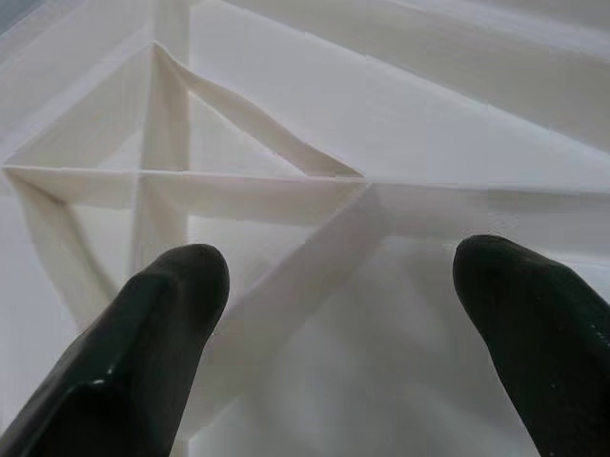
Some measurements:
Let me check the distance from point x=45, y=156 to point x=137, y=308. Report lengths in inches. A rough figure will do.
Estimated: 6 in.
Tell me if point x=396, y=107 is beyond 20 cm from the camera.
no
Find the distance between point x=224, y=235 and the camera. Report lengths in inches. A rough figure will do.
Looks like 6 in.
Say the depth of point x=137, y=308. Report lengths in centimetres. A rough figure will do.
Roughly 6 cm.
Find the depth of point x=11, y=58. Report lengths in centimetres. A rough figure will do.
Maybe 24 cm.
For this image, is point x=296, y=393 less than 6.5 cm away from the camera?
no
